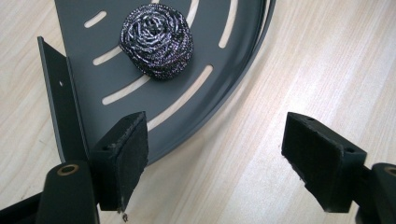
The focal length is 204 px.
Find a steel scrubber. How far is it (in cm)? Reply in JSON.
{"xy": [156, 39], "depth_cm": 15.7}
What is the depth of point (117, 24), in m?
0.203
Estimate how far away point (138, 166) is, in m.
0.087
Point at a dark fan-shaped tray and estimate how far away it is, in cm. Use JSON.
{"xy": [116, 70], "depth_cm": 19.5}
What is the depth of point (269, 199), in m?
0.180
